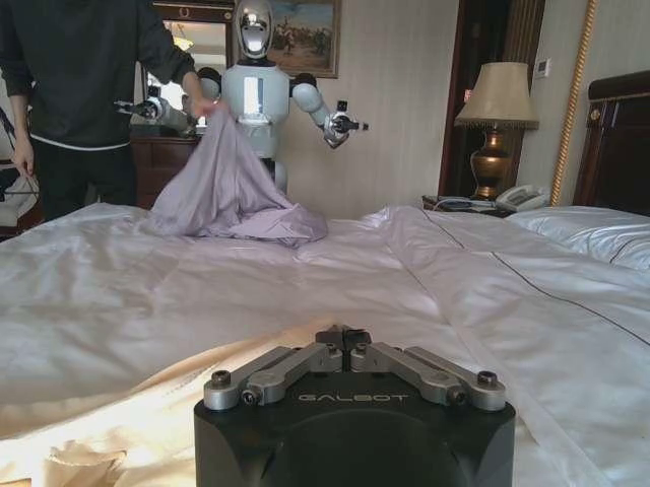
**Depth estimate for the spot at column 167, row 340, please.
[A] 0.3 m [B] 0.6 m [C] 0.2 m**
[B]

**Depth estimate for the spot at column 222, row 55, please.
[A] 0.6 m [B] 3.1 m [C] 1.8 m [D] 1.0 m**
[B]

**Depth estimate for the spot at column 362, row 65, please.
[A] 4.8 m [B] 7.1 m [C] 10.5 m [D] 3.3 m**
[D]

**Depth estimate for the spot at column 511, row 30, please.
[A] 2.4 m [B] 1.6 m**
[A]

